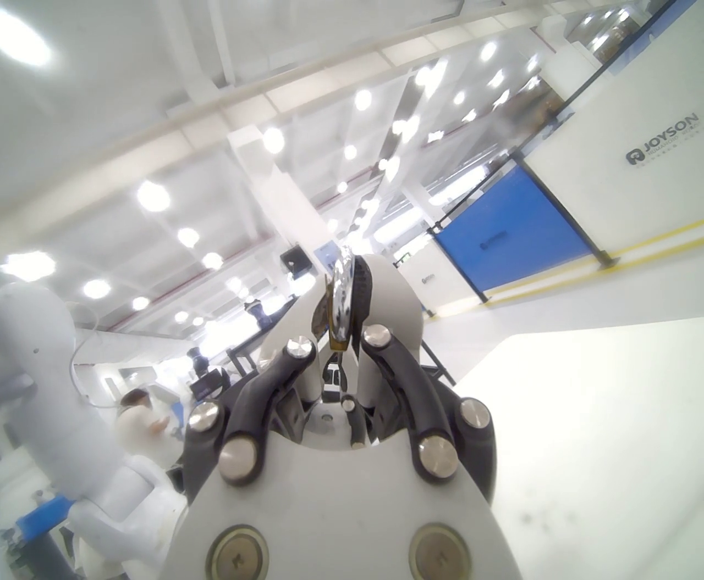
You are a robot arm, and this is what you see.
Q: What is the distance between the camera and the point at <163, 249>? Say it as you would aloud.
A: three hundred sixty centimetres
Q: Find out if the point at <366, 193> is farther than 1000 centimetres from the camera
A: no
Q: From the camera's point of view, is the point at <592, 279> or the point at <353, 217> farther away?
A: the point at <353, 217>
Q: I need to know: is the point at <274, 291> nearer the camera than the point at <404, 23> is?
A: no
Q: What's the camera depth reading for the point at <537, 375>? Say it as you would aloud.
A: forty-seven centimetres
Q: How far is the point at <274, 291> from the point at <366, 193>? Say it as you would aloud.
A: two hundred eighty-six centimetres
